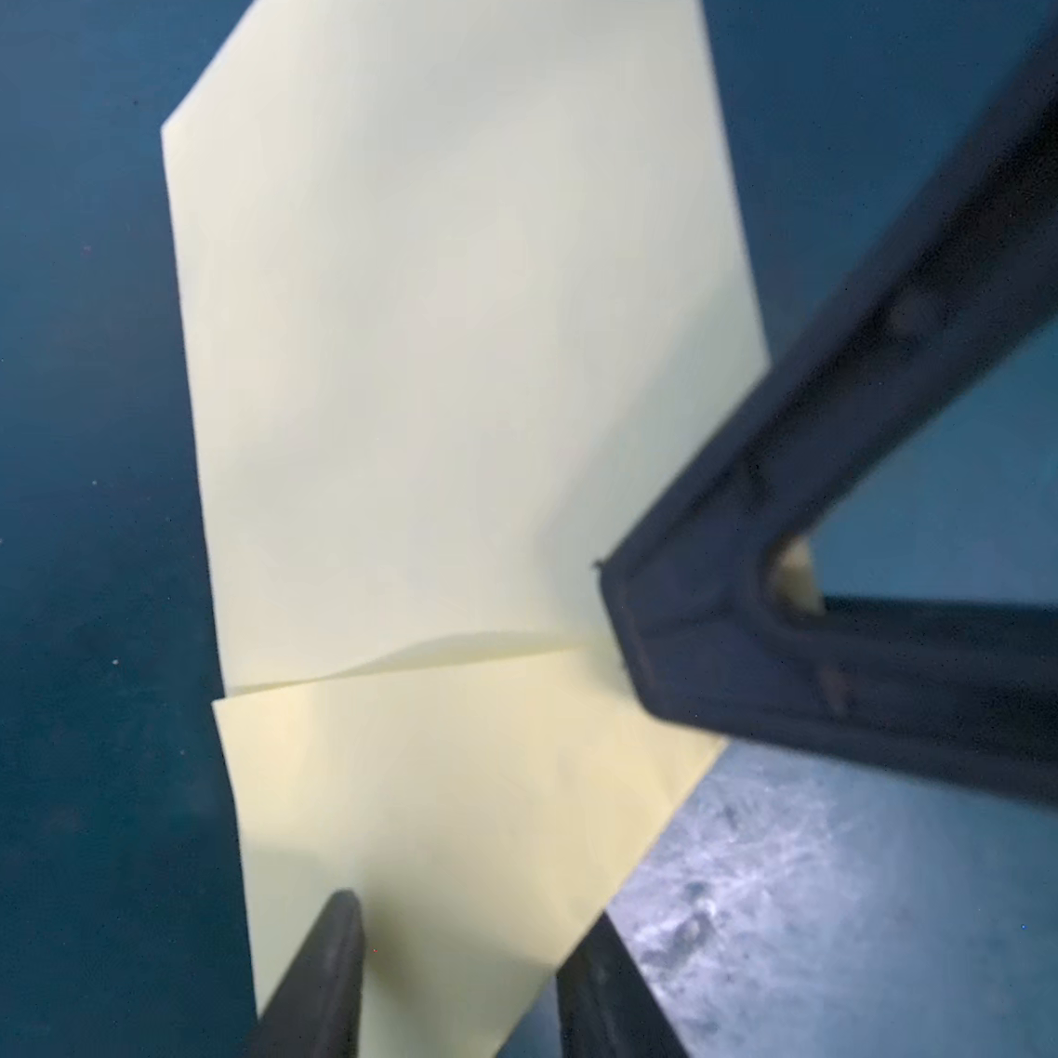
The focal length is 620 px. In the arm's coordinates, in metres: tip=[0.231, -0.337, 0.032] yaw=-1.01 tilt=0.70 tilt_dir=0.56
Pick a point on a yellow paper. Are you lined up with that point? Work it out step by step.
Yellow paper: at (370, 781)
Going straight down, the gripper lands at: (454, 888)
Error right in the image ≈ -0.015 m
Error up in the image ≈ 0.013 m
Image right, in the arm's axes = (cos(yaw), sin(yaw)) = (cos(-1.01), sin(-1.01)) = (0.532, -0.847)
Image up, in the arm's axes = (-sin(yaw), cos(yaw)) = (0.847, 0.532)
Move = error right × image right + error up × image up = -0.015 × (0.532, -0.847) + 0.013 × (0.847, 0.532) = (0.003, 0.020) m
Goal = tip + move = (0.231, -0.337) + (0.003, 0.020) = (0.234, -0.317) m
Length of the move = √(0.003² + 0.020²) = 0.02022 m
Lined up (within 0.02 m)? 0.02022 ≥ 0.02, so no
